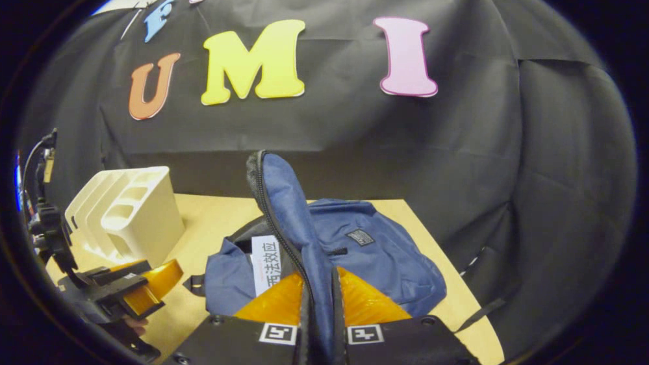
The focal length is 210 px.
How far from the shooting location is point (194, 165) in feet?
2.13

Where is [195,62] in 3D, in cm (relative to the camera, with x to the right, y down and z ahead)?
(-43.8, -48.4, 52.4)

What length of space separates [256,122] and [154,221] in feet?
1.35

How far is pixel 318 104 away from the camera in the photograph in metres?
0.54

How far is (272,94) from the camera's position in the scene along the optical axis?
21.65 inches

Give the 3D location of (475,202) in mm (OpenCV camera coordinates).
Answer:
(496, 64, 569)

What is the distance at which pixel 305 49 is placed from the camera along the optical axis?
19.32 inches

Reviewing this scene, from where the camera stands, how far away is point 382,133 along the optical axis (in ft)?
1.81

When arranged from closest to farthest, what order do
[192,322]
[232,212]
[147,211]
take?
1. [192,322]
2. [147,211]
3. [232,212]

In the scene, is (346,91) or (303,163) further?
(303,163)

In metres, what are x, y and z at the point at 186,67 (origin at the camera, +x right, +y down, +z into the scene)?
(-0.484, -0.474, 0.532)

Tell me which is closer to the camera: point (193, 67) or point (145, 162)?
point (193, 67)

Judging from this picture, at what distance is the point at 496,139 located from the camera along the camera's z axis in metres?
0.48

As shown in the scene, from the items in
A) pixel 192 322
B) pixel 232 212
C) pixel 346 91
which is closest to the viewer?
pixel 192 322

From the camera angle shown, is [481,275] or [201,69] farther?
[481,275]

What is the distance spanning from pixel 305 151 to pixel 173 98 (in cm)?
54.9

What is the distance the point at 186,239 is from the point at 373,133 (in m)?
0.58

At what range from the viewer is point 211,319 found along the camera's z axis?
60 millimetres

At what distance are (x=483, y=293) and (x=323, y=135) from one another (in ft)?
2.95

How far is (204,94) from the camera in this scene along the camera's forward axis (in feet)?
1.85

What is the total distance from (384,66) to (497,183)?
20.95 inches

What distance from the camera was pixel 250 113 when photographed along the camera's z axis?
1.888 feet

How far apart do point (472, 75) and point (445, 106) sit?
16.2 centimetres
